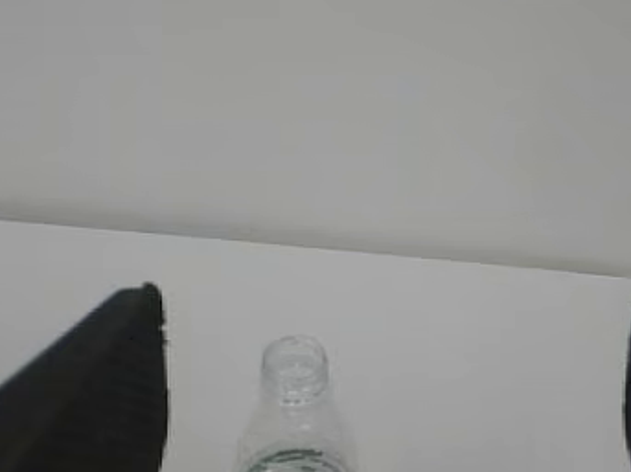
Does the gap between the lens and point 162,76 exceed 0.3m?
Yep.

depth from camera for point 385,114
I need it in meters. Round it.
0.65m.

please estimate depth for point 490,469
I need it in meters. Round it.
0.55m.

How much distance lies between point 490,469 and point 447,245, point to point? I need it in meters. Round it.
0.21m.

